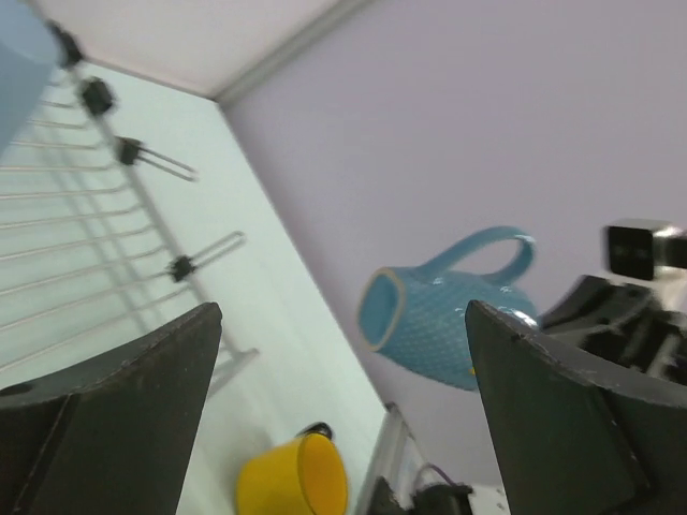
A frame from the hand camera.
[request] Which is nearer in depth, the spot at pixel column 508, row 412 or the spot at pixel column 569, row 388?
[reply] spot at pixel column 569, row 388
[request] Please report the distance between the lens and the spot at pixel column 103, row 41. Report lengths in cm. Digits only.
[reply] 55
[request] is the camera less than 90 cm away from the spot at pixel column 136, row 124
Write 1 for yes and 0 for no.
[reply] 1
